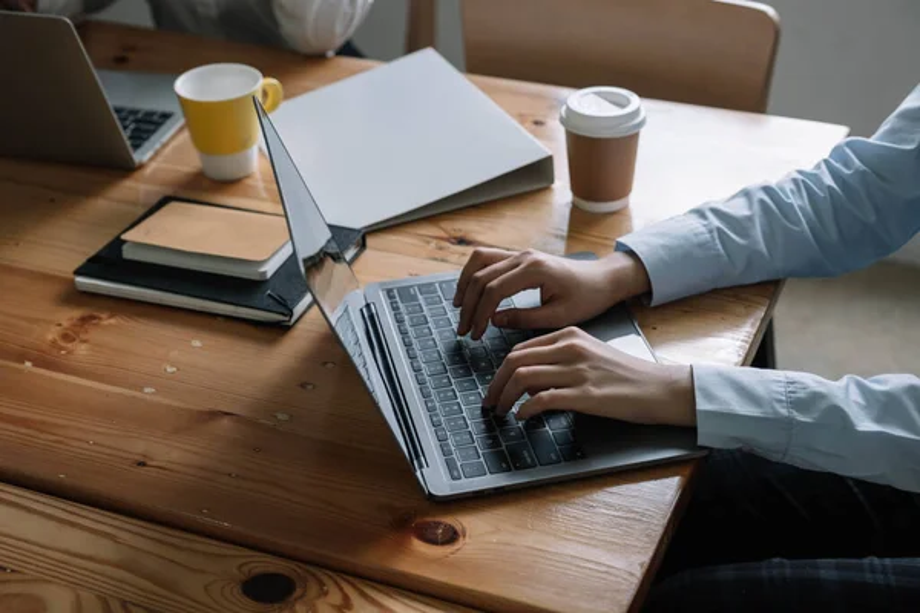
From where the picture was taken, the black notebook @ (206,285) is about 1.454 metres away.
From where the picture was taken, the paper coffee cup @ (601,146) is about 1.507 metres away.
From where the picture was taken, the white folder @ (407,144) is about 1.636 metres away.
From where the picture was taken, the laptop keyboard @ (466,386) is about 1.336 metres away.
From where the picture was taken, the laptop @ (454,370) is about 1.355 metres away.
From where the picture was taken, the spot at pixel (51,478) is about 1.276 metres away.
